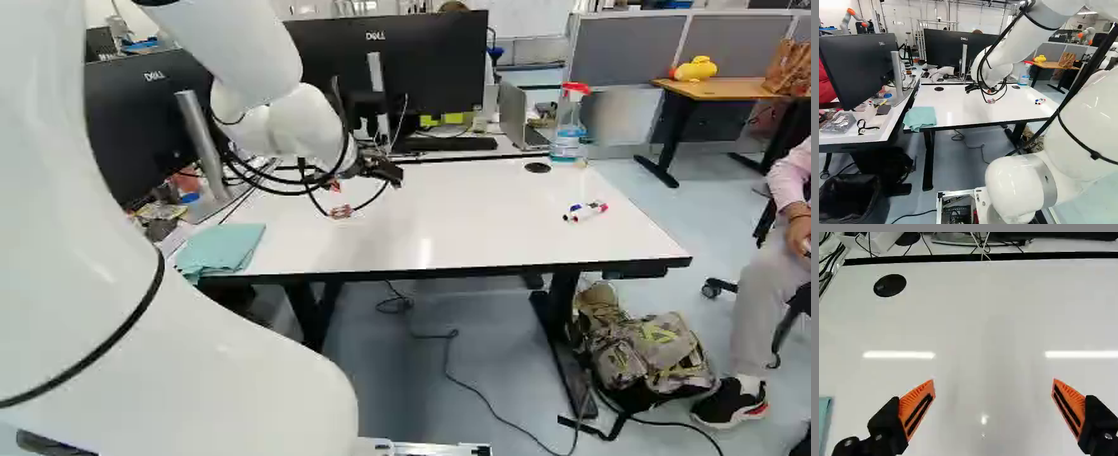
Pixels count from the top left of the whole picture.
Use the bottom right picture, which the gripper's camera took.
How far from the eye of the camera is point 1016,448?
0.232 metres

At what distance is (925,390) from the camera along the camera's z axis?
0.545 feet

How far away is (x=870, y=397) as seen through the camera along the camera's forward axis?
12.16 inches

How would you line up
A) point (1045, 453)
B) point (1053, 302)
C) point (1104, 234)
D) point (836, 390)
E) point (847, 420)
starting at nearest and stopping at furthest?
point (1045, 453) → point (847, 420) → point (836, 390) → point (1053, 302) → point (1104, 234)

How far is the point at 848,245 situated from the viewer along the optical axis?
54.2 centimetres

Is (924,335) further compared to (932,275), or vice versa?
(932,275)

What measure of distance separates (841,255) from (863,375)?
1.772ft

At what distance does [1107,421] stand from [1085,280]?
0.446 meters

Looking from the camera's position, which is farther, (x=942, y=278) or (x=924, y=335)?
(x=942, y=278)

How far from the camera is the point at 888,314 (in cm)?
40.5

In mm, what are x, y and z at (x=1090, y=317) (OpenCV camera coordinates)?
(299, -65, 327)

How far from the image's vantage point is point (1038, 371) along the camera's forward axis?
28.6 cm

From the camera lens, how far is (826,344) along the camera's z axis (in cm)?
38.1

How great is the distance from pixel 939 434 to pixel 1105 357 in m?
0.368

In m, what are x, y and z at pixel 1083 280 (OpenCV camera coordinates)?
(0.327, -0.183, 0.385)

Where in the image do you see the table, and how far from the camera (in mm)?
[992, 320], 360 mm

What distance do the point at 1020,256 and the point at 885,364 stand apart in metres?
0.483

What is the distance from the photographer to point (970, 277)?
17.25 inches
